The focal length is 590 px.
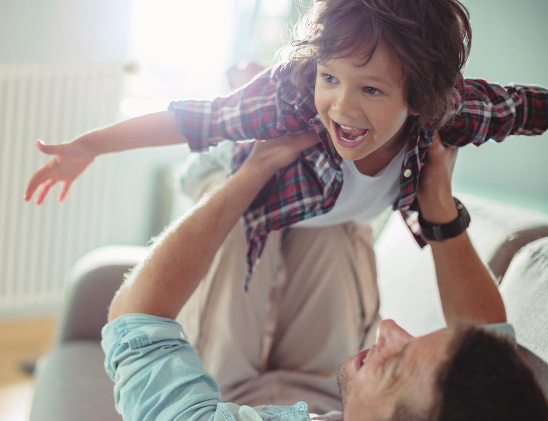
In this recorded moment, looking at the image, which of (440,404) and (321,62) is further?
(321,62)

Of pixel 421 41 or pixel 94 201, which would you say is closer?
pixel 421 41

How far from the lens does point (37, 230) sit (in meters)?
2.34

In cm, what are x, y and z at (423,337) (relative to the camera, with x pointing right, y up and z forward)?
(20, -17, 79)

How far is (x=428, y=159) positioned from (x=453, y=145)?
0.18 ft

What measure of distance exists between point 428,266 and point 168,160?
162 centimetres

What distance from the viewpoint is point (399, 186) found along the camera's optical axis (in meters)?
1.09

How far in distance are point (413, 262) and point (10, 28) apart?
1.70m

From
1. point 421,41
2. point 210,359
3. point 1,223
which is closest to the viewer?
point 421,41

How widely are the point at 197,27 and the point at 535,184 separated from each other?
6.42ft

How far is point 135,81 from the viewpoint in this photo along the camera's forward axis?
2.81 meters

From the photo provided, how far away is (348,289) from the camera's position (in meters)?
1.34

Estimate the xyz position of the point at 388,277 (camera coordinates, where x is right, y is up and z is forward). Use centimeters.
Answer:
(28, -17, 145)

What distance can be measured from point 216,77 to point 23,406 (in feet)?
5.82

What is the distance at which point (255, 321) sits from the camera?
4.40 ft

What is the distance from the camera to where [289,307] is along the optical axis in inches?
55.4

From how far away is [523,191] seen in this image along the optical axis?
4.66 feet

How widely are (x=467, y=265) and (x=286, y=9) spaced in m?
1.82

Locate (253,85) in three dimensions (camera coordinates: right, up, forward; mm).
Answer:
(-36, 223, 1057)

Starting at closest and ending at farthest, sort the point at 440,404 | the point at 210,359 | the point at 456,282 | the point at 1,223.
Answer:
the point at 440,404
the point at 456,282
the point at 210,359
the point at 1,223

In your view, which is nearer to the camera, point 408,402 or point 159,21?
point 408,402

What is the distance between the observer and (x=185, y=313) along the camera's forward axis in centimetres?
132

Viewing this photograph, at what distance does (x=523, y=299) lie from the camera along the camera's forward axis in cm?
103
